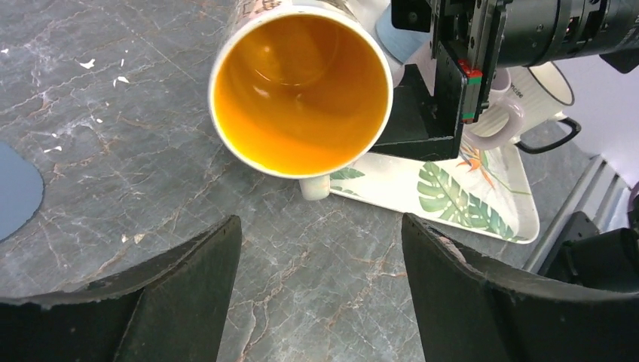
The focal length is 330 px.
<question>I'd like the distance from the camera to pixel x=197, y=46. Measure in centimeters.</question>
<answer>29.6</answer>
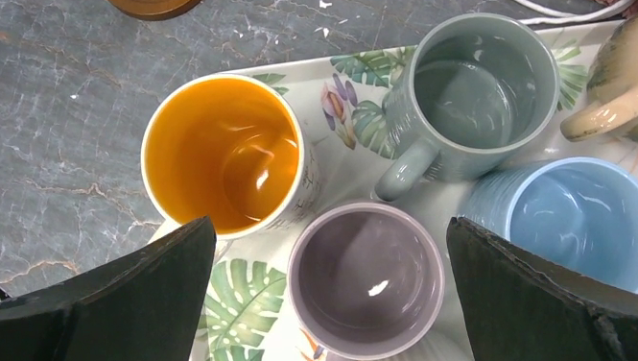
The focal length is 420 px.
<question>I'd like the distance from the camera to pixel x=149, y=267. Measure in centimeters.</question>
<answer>9.9</answer>
